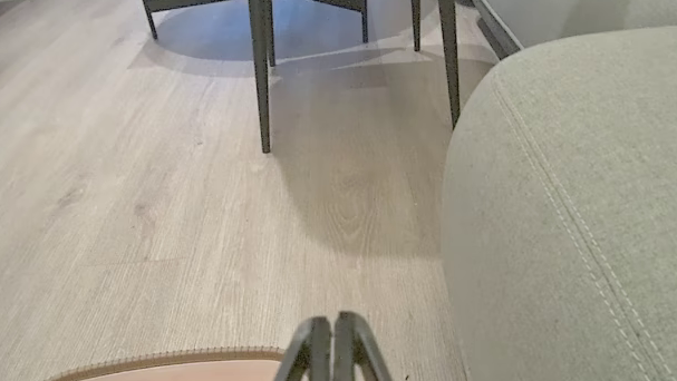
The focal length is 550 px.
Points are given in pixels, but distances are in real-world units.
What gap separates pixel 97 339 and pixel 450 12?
0.829 meters

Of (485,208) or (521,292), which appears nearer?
(521,292)

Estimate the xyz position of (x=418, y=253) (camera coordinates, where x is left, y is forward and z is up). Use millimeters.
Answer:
(-119, 814, -95)

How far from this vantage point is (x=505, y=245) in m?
0.393

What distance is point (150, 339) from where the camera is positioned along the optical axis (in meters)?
0.726

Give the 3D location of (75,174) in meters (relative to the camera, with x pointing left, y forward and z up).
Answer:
(0.547, 1.134, 0.033)

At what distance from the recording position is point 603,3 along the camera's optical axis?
0.814 metres

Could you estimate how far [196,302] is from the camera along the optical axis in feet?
2.542

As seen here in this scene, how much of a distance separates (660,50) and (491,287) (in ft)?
0.776

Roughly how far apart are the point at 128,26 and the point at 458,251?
183.7cm

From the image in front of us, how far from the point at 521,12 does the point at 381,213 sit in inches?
22.12

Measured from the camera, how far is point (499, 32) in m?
1.342

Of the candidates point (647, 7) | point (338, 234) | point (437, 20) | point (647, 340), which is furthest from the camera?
point (437, 20)

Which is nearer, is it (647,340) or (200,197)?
(647,340)

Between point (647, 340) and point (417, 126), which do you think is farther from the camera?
point (417, 126)

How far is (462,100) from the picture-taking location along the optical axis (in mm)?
1226

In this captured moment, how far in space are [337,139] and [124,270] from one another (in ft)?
1.622

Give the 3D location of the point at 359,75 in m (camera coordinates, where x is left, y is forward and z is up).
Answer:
(-0.052, 1.401, 0.285)

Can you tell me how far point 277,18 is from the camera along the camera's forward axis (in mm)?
1858

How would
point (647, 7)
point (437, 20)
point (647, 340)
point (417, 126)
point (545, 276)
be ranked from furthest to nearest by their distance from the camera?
point (437, 20) > point (417, 126) > point (647, 7) > point (545, 276) > point (647, 340)

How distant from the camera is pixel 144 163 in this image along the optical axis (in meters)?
1.144

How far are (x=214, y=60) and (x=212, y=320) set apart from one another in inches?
40.94

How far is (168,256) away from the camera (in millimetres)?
873
